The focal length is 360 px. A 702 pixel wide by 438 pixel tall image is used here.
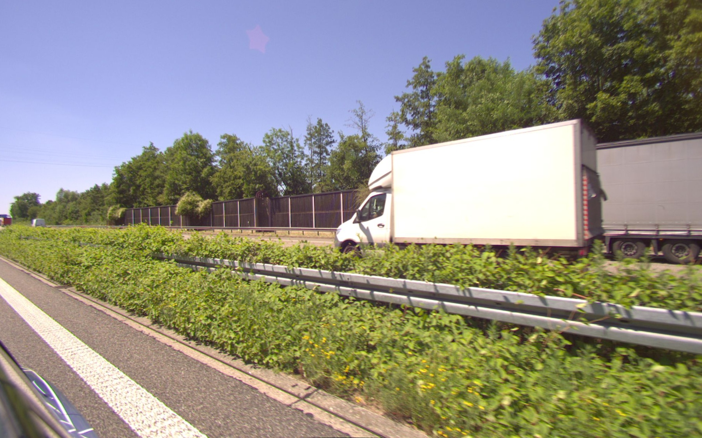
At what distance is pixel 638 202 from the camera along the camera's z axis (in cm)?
622

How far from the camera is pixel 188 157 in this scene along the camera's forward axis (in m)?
52.5

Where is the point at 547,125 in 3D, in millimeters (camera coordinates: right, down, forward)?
(3942, -1754, 7124)

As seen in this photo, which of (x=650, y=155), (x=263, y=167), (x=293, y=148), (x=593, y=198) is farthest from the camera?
(x=293, y=148)

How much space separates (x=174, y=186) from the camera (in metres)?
58.7

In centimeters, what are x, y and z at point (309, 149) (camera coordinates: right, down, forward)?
(-448, -821, 4515)

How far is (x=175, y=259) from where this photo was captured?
26.4 feet

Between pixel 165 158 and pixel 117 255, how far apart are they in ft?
194

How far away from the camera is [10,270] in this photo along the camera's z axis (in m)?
11.8

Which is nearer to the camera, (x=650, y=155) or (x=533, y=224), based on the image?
(x=650, y=155)

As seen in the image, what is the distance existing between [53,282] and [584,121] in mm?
12683

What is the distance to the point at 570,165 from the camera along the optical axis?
6.86m

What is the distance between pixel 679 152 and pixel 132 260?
11676mm

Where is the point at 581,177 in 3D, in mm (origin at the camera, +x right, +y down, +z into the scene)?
(4395, -736, 6784)

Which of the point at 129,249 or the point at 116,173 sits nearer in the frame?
the point at 129,249

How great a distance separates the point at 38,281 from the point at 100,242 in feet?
7.18

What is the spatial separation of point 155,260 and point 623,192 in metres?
9.82

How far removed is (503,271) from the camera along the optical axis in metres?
3.82

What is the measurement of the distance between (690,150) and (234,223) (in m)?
41.7

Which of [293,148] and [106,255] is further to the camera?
[293,148]

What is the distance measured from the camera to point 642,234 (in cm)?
618

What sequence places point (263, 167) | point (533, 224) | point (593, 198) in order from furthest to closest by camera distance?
point (263, 167) → point (533, 224) → point (593, 198)

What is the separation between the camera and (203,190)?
2125 inches
